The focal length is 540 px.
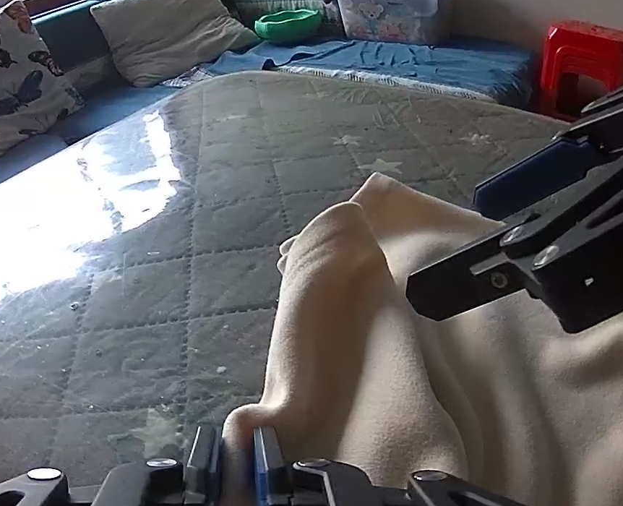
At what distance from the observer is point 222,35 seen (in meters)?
2.076

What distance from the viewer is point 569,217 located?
11.6cm

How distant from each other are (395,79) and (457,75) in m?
0.194

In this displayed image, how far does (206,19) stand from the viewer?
2.136 meters

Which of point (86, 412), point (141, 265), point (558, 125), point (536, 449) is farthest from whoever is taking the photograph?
point (558, 125)

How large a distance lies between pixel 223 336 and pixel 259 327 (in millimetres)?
16

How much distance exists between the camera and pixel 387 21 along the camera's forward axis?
190.9cm

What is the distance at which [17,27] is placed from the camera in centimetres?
158.4

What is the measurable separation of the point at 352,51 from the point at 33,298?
1788mm

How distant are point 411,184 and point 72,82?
1.915 m

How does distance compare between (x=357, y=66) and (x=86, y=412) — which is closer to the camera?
(x=86, y=412)

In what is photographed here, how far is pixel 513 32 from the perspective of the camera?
190.3cm

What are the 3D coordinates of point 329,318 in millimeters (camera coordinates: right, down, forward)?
(6, 22, 181)

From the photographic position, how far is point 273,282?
253 millimetres

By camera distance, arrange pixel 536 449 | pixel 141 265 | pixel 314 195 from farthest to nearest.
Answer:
pixel 314 195 > pixel 141 265 > pixel 536 449

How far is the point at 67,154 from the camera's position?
0.444 meters

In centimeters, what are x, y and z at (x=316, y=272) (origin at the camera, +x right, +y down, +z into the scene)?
(0.2, 0.7, 18.8)

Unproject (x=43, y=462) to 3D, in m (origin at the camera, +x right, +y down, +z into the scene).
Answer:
(-0.100, 0.079, 0.175)

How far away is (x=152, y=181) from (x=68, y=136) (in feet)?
4.527

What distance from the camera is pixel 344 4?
197.6 cm

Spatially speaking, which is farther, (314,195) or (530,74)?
(530,74)

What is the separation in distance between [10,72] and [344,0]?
4.160ft

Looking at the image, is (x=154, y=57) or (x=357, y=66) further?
(x=154, y=57)
